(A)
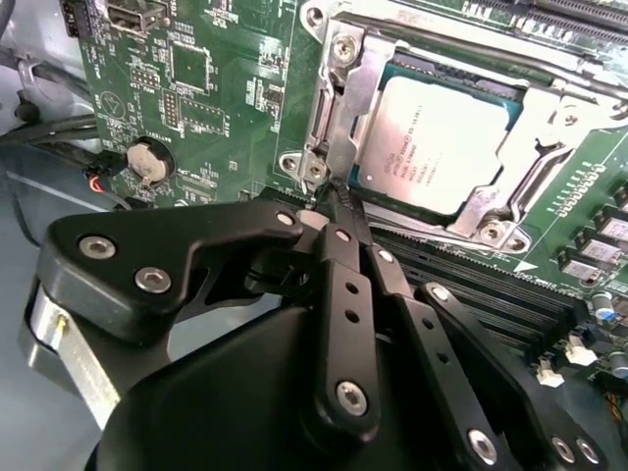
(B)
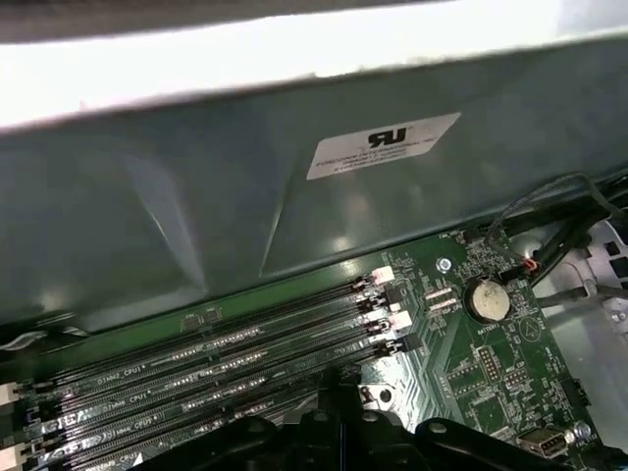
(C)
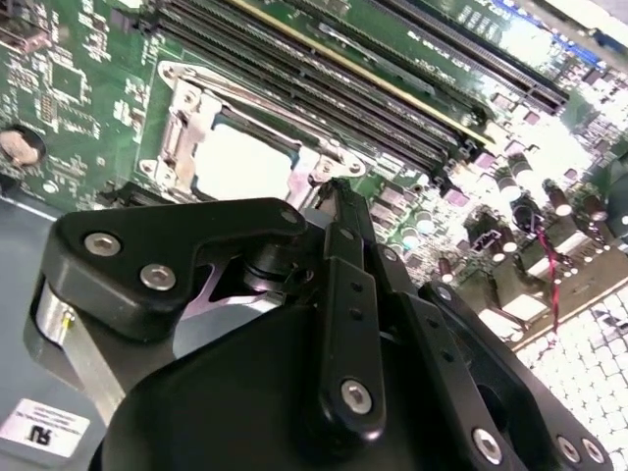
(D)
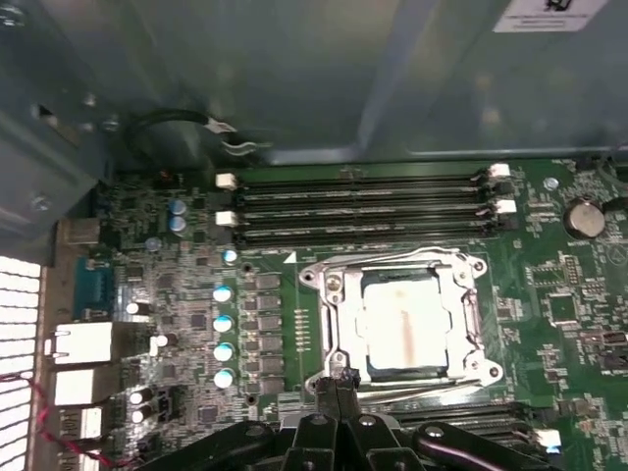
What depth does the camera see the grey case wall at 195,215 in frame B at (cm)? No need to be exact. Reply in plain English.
Around 8 cm.
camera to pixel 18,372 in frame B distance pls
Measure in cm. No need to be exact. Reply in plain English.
14 cm.
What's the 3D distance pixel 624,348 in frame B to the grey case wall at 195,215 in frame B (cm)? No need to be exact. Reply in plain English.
Straight line: 25 cm.
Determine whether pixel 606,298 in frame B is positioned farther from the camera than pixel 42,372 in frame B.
Yes.
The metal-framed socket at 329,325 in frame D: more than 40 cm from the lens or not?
No.
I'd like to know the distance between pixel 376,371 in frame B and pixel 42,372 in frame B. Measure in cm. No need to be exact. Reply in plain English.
The distance is about 14 cm.
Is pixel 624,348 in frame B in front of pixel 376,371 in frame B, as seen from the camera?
No.
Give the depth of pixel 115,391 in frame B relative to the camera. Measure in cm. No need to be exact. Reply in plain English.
Estimated at 15 cm.
